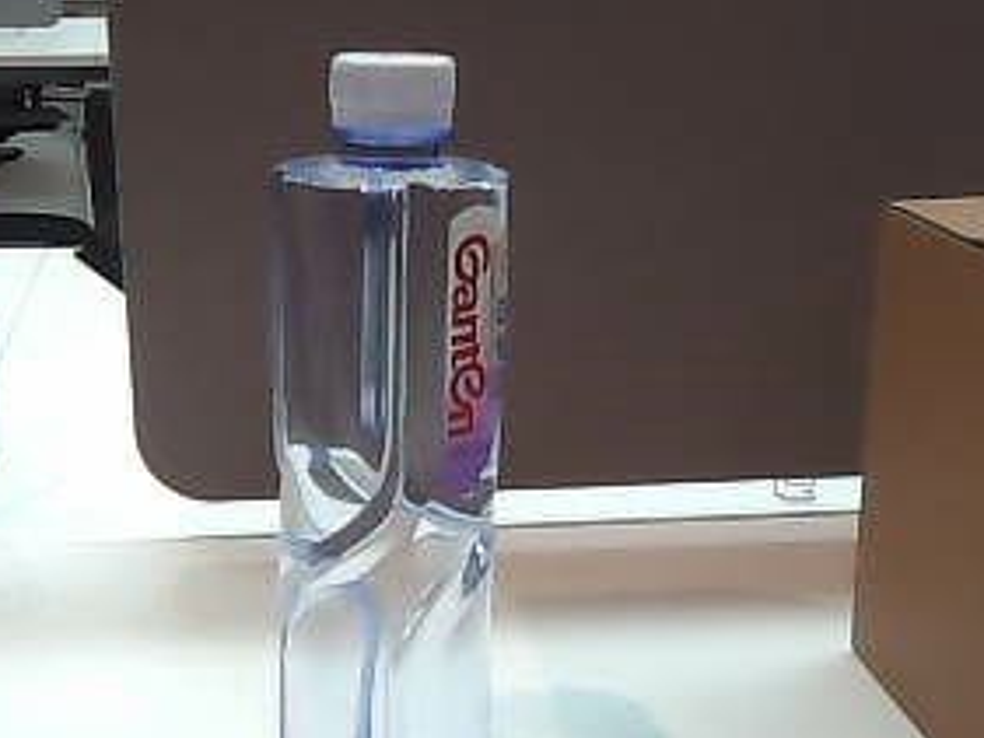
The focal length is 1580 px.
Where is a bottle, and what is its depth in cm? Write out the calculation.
Pixel: (390, 480)
Edge pixels: (281, 473), (495, 473)
Span in pixels = 495 - 281 = 214 px
Physical span ~ 5.8 cm
Depth = focal length * physical span / span in pixels = 1580 * 5.8 / 214 = 42.8 cm
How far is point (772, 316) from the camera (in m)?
0.716
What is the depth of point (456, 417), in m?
0.417
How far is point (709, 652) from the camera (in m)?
0.619
